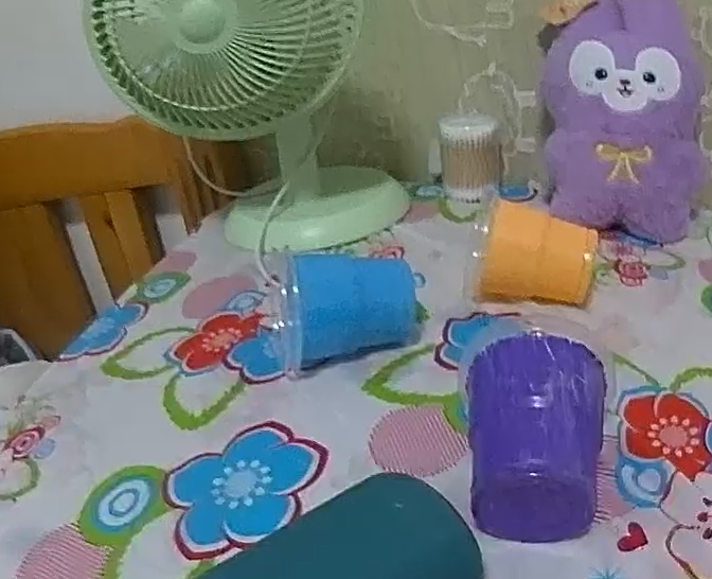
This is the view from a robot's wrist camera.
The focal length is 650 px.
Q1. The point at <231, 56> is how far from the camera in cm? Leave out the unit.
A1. 44.8

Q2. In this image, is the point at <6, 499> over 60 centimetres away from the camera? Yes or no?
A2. no

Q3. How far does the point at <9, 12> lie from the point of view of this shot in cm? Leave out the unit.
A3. 71.4

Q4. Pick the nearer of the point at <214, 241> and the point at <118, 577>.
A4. point at <118, 577>

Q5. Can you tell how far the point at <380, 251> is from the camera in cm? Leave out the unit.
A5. 53.7

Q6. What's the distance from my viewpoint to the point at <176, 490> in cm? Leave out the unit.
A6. 32.2

